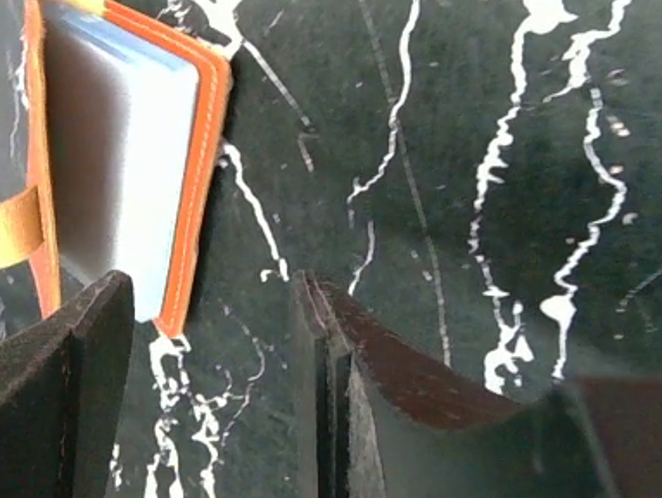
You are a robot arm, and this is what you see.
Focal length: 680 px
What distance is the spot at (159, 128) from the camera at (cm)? It's roughly 19.6 cm from the lens.
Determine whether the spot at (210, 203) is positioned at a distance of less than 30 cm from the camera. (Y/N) Y.
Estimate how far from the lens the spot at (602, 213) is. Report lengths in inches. I'd estimate 6.1 in.
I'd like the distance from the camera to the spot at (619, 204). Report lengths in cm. It's roughly 15.3 cm from the lens.
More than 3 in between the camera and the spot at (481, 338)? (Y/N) Y.
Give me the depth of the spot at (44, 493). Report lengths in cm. 8.0 cm, roughly.
